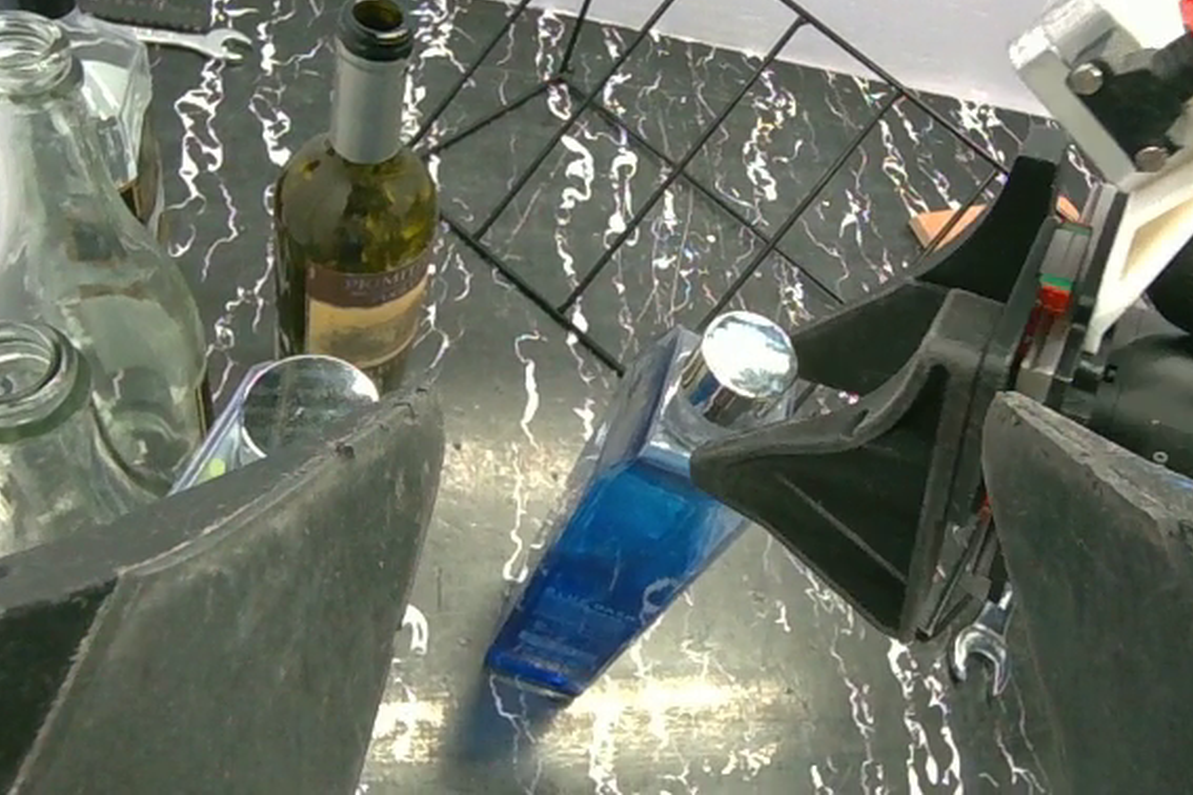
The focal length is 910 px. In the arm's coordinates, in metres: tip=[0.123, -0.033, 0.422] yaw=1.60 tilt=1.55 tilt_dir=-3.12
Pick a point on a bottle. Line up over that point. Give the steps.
Bottle: at (352, 207)
Where the gripper would land: below the picture
Gap right in the picture: about -0.090 m
Gap up in the picture: about 0.207 m
Picture right, in the arm's axes = (cos(yaw), sin(yaw)) = (cos(1.60), sin(1.60)) = (-0.029, 1.000)
Picture up, in the arm's axes = (-sin(yaw), cos(yaw)) = (-1.000, -0.029)
Move = gap right * picture right + gap up * picture up = -0.090 * (-0.029, 1.000) + 0.207 * (-1.000, -0.029) = (-0.204, -0.096) m
Target = tip + move = (0.123, -0.033) + (-0.204, -0.096) = (-0.081, -0.129) m
Length of the move = sqrt((-0.204)^2 + (-0.096)^2) = 0.225 m
Lined up before moving (within 0.02 m)? 0.225 >= 0.02, so no
